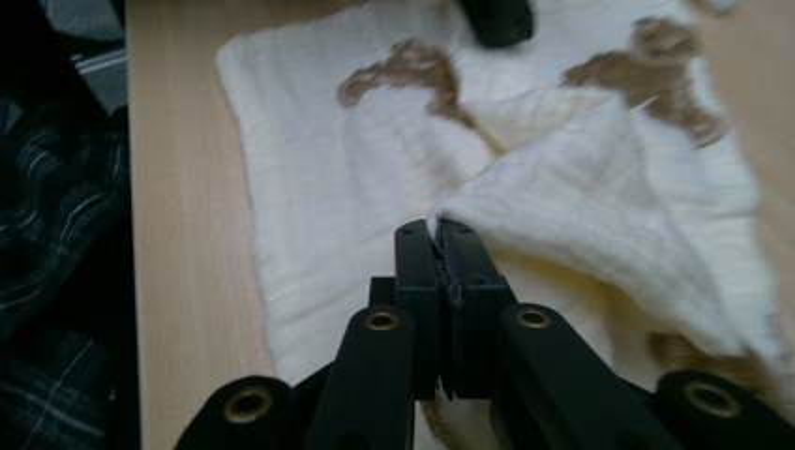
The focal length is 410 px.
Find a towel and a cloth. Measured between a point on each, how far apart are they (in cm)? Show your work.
Towel: at (368, 154), depth ~ 17.9 cm
Cloth: at (64, 164), depth ~ 24.4 cm
Difference across the image ~ 18.8 cm
Depth difference = 24.4 - 17.9 = 6.5 cm
Total distance = sqrt(difference across the image**2 + depth difference**2) = sqrt(18.8**2 + 6.5**2) = 19.9 cm
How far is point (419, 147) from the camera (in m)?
0.178
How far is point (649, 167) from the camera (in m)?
0.163
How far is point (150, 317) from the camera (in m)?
0.156
